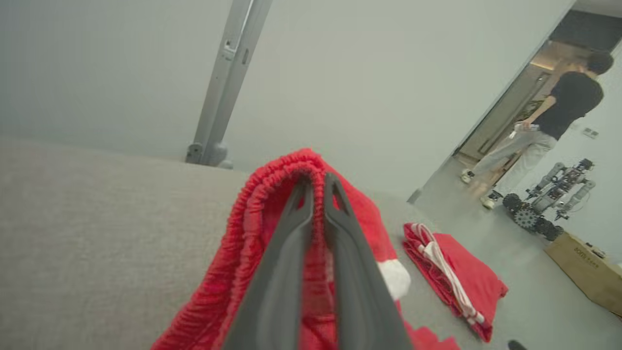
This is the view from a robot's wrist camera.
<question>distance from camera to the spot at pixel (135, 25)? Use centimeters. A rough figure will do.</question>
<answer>From the viewpoint of this photo, the spot at pixel (135, 25) is 38 cm away.</answer>
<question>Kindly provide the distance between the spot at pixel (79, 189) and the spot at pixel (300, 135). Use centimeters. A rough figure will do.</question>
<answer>The distance separating the spot at pixel (79, 189) and the spot at pixel (300, 135) is roughly 47 cm.</answer>
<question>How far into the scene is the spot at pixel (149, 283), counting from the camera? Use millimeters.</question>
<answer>The z-distance from the camera to the spot at pixel (149, 283) is 181 mm.</answer>
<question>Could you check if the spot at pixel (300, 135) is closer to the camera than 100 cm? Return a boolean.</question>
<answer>true</answer>
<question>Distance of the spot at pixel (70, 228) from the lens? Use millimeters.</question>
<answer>Seen from the camera, the spot at pixel (70, 228) lies at a depth of 185 mm.</answer>
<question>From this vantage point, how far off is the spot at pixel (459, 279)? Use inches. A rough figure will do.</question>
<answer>Relative to the camera, the spot at pixel (459, 279) sits at a depth of 14 in.</answer>
